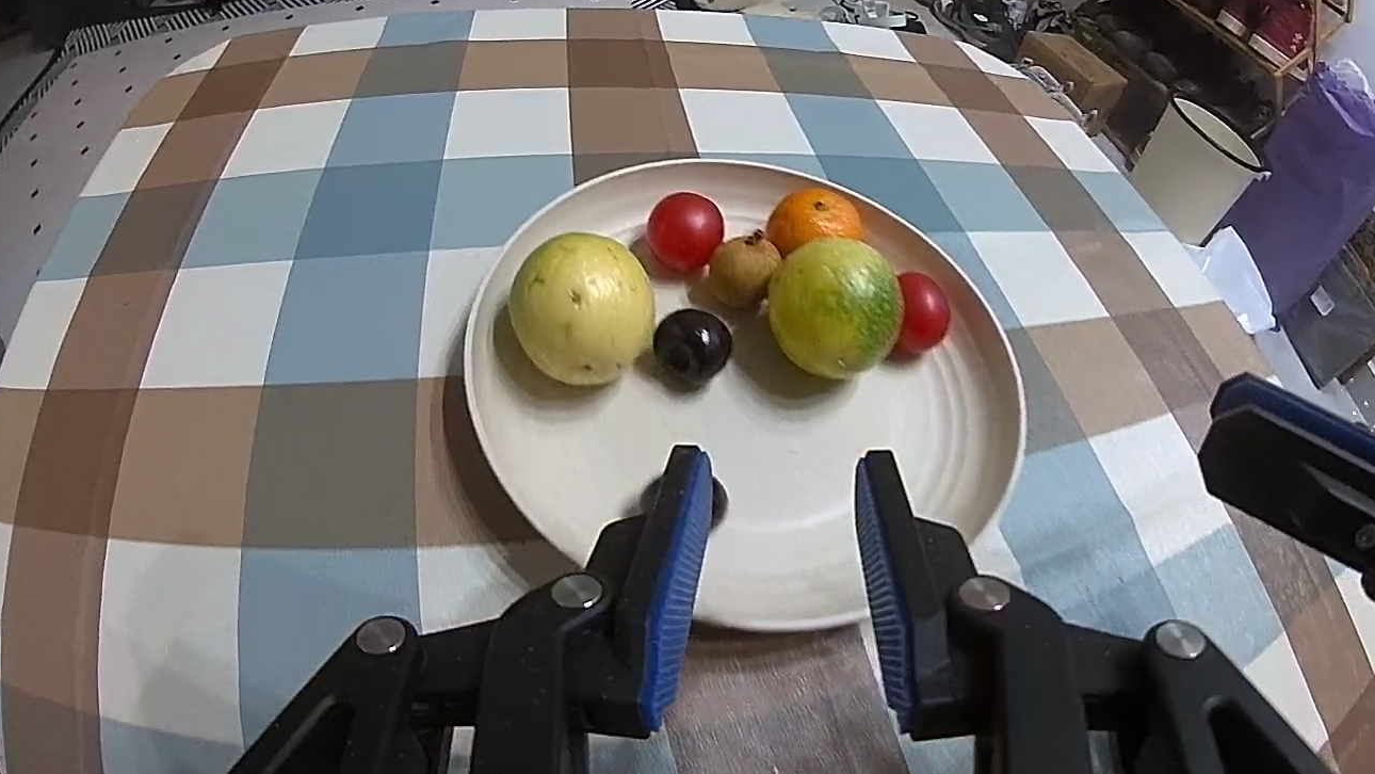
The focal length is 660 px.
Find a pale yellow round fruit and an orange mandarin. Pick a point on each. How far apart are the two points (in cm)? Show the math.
Pale yellow round fruit: at (583, 308), depth ≈ 22.5 cm
Orange mandarin: at (818, 220), depth ≈ 30.8 cm
Gap across the image ≈ 9.6 cm
Depth gap = 30.8 - 22.5 = 8.3 cm
Distance = √(gap across the image² + depth gap²) = √(9.6² + 8.3²) = 12.7 cm
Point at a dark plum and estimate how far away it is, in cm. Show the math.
Position in the image: (693, 348)
Edges: (674, 379), (708, 311)
Span in the image = √((708 - 674)² + (379 - 311)²) = 76 px
Physical span ≈ 3.1 cm
Distance from the camera = focal length · physical span / span in the image = 660 · 3.1 / 76 = 26.9 cm
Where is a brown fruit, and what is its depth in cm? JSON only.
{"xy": [743, 268], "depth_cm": 29.1}
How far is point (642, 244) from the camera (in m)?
0.321
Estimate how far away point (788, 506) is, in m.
0.248
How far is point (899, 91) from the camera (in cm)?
52.1
